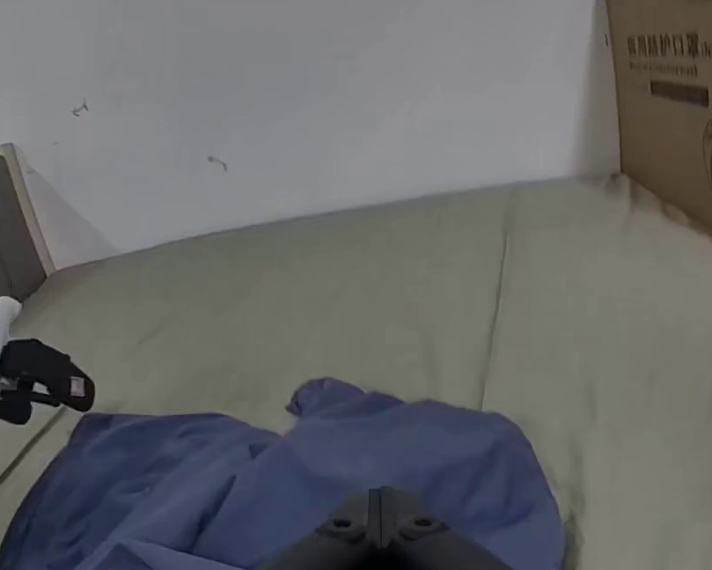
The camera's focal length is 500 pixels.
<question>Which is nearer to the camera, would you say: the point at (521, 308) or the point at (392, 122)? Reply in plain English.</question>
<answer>The point at (521, 308) is nearer the lens.</answer>
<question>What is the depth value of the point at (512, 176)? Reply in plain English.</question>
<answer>Around 108.2 centimeters.</answer>
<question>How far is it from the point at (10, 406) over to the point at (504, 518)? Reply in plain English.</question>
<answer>It comes to 43.3 centimeters.</answer>
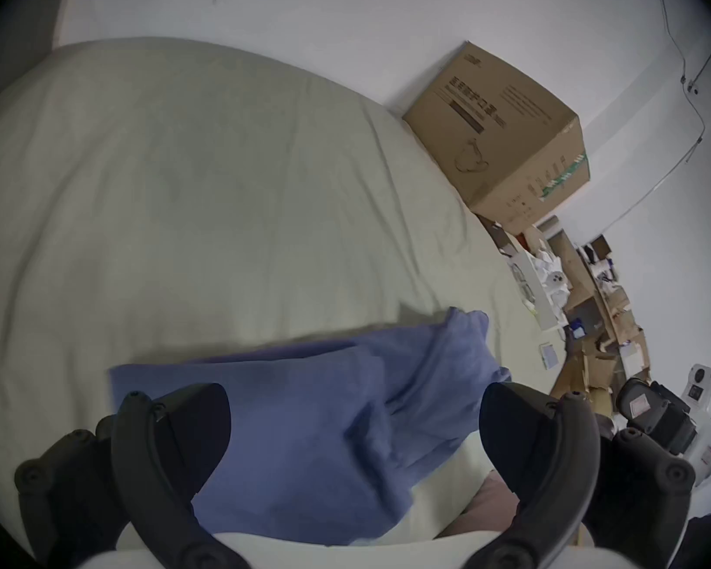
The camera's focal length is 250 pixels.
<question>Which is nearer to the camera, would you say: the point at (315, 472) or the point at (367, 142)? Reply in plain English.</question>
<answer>The point at (315, 472) is nearer the lens.</answer>
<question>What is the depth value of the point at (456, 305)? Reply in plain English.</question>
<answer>Around 39.1 centimeters.</answer>
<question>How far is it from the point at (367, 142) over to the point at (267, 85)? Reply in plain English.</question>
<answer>It comes to 28.8 centimeters.</answer>
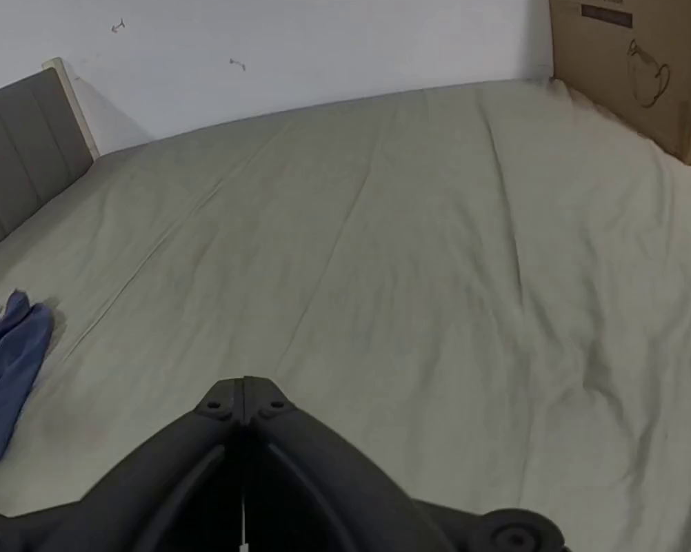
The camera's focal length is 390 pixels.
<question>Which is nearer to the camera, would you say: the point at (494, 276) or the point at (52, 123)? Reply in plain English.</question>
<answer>The point at (494, 276) is nearer the lens.</answer>
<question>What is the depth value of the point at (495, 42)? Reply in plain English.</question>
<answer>Around 94.0 centimeters.</answer>
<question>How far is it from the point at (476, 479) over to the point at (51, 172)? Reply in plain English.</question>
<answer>It comes to 121.2 centimeters.</answer>
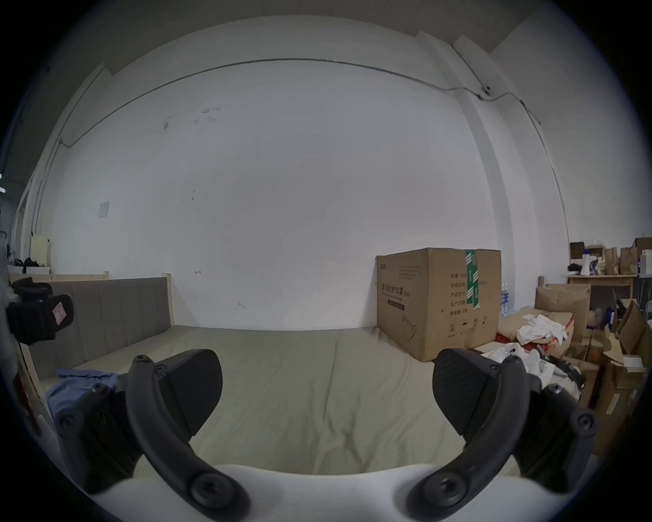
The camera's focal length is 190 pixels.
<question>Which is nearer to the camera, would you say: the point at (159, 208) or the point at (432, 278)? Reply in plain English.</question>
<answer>The point at (432, 278) is nearer the lens.</answer>
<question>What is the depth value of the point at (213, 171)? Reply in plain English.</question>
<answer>Around 120.9 centimeters.</answer>
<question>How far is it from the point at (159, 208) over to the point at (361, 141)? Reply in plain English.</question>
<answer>It comes to 173.7 centimeters.</answer>
